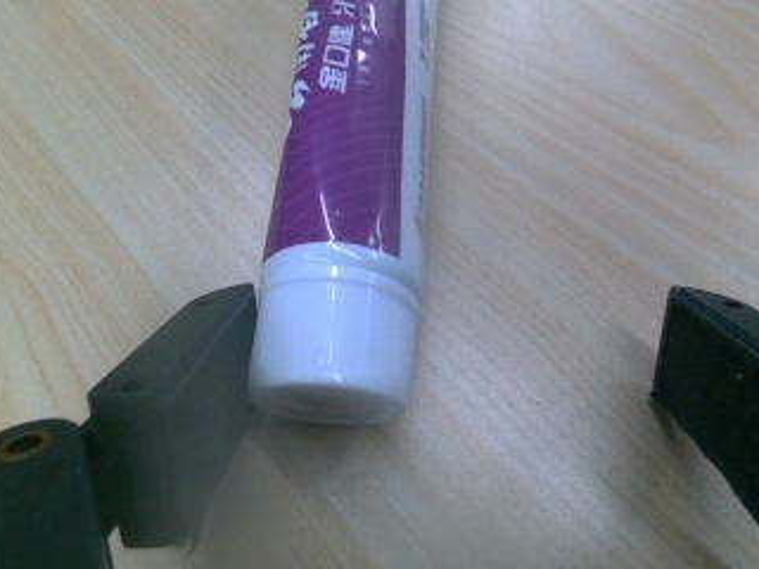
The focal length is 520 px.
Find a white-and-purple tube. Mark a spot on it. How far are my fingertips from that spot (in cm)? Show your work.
Where the fingertips would meet: at (452, 323), depth ≈ 11.2 cm
White-and-purple tube: at (330, 373), depth ≈ 7.9 cm
Ahead = object depth - fingertip depth = 7.9 - 11.2 = -3.3 cm
Right of the fingertips ≈ -2.1 cm
Down from the fingertips ≈ 0.5 cm
Total distance = √(ahead² + right² + down²) = √((-3.3)² + (-2.1)² + 0.5²) = 3.9 cm
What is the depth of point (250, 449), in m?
0.10
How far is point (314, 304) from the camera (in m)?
0.08
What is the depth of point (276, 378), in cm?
8.0
